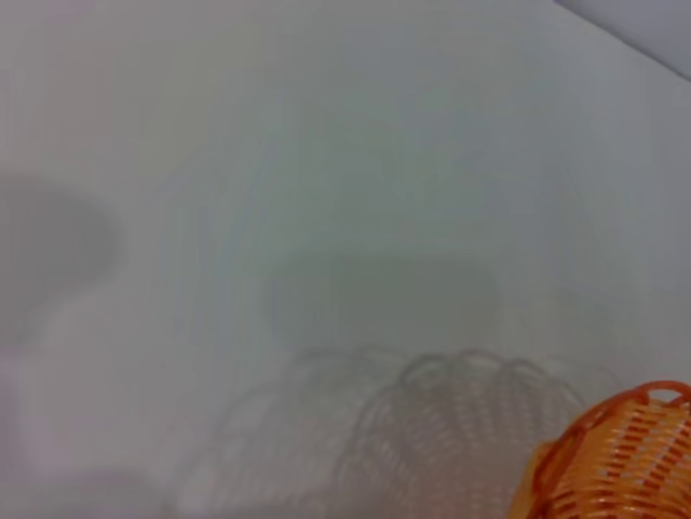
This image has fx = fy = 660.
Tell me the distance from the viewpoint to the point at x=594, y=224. 36.8 centimeters.
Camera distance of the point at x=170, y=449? 19.2 centimeters.
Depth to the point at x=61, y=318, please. 18.4 centimeters.
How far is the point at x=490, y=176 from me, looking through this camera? 32.2 centimeters.
